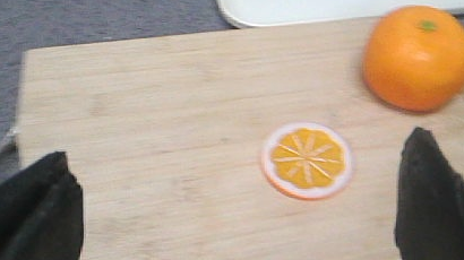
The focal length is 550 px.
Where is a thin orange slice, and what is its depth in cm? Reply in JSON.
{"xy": [306, 155], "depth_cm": 34.8}
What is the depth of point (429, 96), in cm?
36.7
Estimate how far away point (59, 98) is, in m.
0.366
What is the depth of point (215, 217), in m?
0.315
